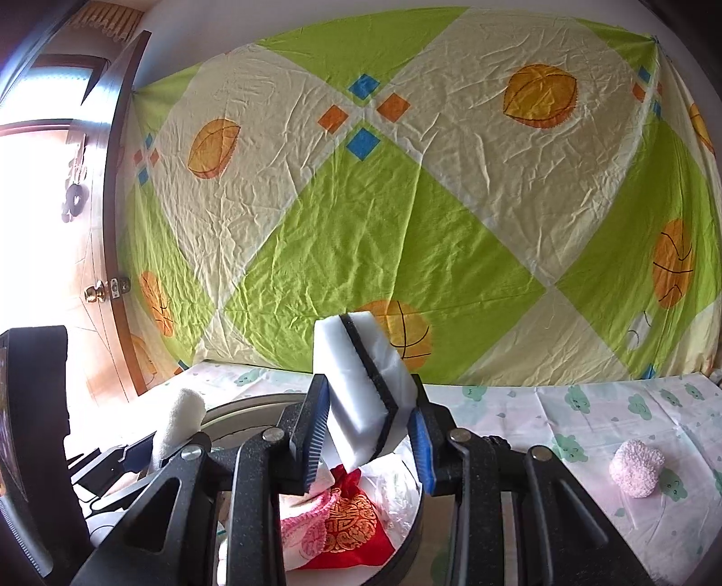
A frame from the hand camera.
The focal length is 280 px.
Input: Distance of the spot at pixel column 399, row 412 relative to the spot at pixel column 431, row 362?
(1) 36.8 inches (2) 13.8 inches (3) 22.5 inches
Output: (2) 13.8 inches
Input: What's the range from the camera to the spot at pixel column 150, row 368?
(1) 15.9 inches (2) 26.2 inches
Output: (2) 26.2 inches
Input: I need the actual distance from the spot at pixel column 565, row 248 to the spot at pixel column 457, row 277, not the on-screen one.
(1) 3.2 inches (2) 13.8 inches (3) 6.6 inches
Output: (3) 6.6 inches
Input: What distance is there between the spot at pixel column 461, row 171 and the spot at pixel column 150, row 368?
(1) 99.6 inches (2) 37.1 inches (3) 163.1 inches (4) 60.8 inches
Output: (2) 37.1 inches
